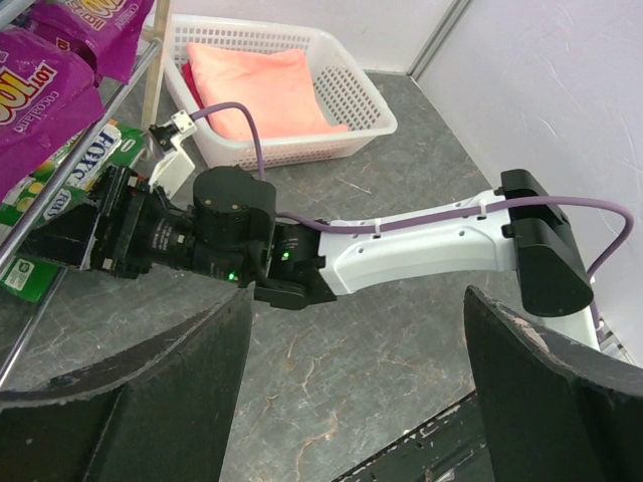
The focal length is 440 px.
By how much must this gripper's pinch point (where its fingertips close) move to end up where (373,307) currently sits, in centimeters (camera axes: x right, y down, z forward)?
(6.5, 7.9, 48.6)

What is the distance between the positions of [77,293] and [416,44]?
0.915 metres

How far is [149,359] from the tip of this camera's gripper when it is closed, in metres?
0.074

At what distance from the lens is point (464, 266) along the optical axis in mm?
369

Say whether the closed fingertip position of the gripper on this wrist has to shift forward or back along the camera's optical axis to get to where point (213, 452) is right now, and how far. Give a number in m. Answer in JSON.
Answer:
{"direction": "back", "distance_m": 0.035}

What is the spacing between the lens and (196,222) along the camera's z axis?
0.391 m

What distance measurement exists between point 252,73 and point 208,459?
70.5cm

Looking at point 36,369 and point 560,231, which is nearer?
point 560,231

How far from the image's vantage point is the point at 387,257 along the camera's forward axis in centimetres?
38.0

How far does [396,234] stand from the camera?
0.387 m

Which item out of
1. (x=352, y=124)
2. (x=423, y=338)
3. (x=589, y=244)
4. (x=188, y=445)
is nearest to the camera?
(x=188, y=445)

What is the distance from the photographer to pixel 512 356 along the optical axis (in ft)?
0.317

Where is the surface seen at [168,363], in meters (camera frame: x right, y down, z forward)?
(-0.030, 0.024, 0.089)

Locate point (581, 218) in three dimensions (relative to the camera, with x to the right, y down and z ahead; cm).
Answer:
(53.2, -4.6, 84.1)

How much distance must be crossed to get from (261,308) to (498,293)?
17.48 inches

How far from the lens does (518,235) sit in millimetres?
338

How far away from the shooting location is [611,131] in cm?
76.4

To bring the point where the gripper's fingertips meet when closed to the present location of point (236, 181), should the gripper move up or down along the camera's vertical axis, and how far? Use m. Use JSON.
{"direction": "up", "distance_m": 0.070}

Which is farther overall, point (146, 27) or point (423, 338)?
point (423, 338)

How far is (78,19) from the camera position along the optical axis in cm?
36.7

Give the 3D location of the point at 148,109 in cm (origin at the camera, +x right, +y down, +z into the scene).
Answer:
(-21.3, -16.3, 55.8)

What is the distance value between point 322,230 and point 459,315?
1.223 ft

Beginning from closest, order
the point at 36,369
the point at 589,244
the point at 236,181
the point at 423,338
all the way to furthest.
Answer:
the point at 236,181 → the point at 36,369 → the point at 423,338 → the point at 589,244

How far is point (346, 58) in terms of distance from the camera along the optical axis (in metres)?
0.779

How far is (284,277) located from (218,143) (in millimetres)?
224

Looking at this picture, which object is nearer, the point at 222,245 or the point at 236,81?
the point at 222,245

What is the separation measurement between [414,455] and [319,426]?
130mm
